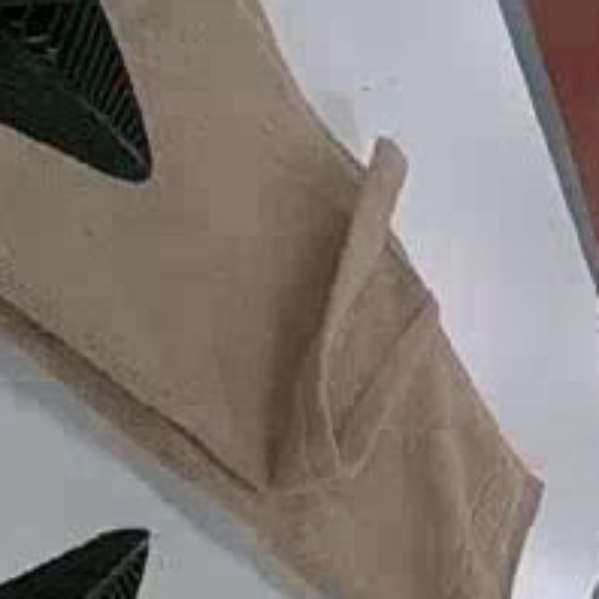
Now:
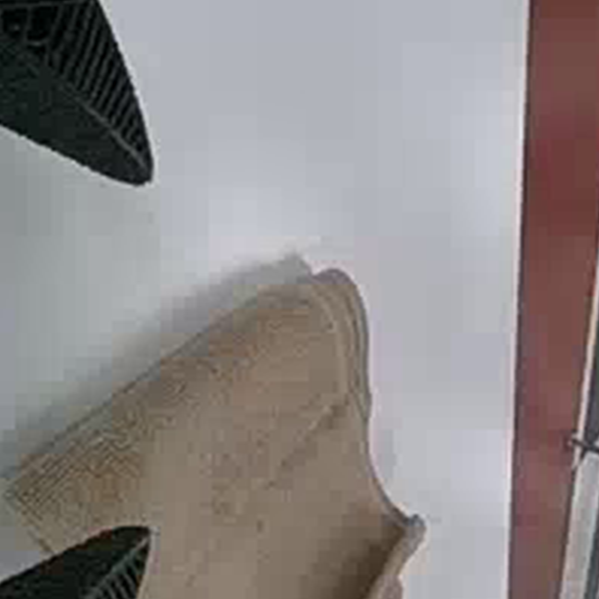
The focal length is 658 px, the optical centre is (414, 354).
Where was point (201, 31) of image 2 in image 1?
out of view
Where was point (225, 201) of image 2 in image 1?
out of view
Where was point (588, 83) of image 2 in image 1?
out of view
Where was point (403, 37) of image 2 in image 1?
out of view
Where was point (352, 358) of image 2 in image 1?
out of view
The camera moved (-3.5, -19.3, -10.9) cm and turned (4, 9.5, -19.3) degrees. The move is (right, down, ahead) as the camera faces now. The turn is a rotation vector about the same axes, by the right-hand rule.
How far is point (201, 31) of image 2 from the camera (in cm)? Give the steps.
Same point in image 1: out of view, so can't triangulate
Depth by eye ≈ 25.5 cm
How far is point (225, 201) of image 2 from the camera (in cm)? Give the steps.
Same point in image 1: out of view, so can't triangulate
Depth by eye ≈ 28.8 cm
